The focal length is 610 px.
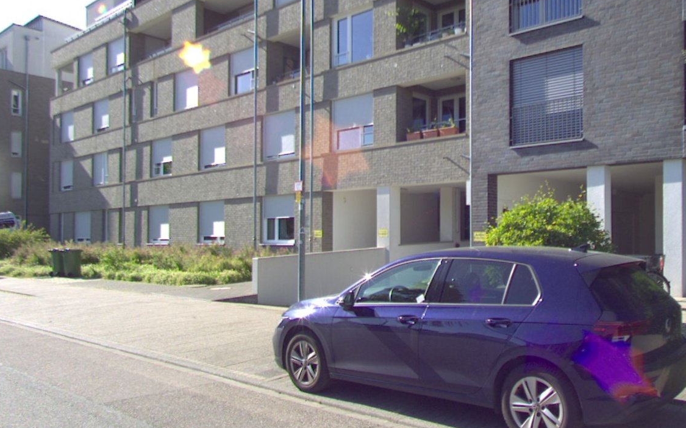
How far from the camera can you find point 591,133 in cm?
1405

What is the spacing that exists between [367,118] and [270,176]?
5138 millimetres

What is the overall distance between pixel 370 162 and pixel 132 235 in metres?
16.6

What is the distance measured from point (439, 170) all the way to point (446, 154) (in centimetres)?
48

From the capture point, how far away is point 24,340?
10270 mm

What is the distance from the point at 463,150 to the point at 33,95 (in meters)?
38.9

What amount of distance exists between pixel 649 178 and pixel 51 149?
3473cm

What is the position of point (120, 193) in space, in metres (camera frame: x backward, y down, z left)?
(-32.43, -1.03, 11.36)

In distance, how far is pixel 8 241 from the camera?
34.4 m

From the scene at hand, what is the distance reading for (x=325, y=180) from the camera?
21230 millimetres

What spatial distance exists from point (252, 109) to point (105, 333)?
14.8 meters

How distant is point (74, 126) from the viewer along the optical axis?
37112 millimetres

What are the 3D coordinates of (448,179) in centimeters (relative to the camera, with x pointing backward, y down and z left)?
(-1739, -98, -307)

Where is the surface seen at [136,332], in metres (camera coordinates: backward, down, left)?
(-10.77, 2.00, 3.53)

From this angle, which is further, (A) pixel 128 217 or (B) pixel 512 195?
(A) pixel 128 217

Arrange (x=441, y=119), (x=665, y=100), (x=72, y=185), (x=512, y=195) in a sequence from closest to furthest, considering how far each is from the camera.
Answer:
(x=665, y=100)
(x=512, y=195)
(x=441, y=119)
(x=72, y=185)

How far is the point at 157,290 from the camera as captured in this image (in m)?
19.1

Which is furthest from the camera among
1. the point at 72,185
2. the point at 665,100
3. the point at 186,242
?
the point at 72,185

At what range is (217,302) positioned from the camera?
49.8 feet

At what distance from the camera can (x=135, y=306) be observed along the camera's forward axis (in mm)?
14767

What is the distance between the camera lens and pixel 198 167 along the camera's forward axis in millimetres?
27314

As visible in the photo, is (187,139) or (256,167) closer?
(256,167)

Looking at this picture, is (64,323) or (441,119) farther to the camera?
(441,119)
